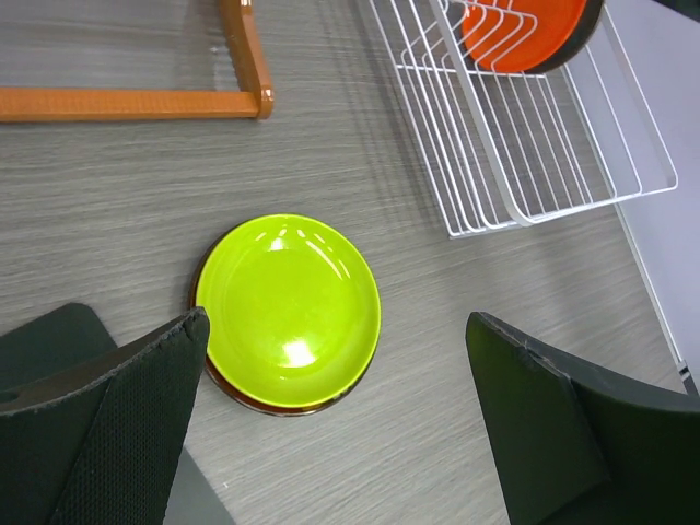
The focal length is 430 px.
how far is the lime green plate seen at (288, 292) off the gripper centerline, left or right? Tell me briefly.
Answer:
About 4.6cm left, I think.
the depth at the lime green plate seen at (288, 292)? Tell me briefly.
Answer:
Close to 34.8cm.
